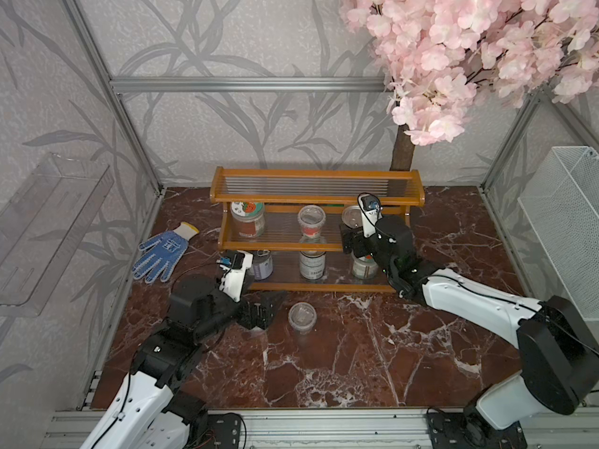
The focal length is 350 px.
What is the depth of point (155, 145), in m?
1.138
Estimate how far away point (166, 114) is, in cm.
105.0
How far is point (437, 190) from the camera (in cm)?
123.0
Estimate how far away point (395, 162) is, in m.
0.936
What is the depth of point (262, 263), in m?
0.924
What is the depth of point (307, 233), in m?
0.885
